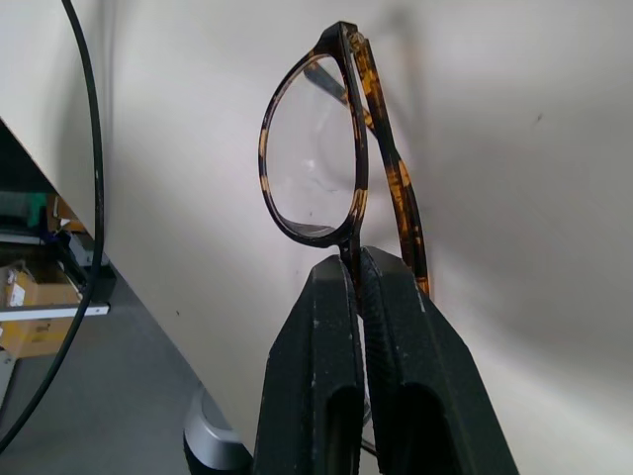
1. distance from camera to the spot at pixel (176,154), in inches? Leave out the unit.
8.2
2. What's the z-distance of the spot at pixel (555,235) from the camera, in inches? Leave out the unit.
4.1
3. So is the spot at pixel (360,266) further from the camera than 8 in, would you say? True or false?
False
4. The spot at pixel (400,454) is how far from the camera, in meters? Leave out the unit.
0.063
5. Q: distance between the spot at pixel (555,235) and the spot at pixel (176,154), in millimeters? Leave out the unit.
178
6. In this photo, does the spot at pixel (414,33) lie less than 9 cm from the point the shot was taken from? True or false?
False
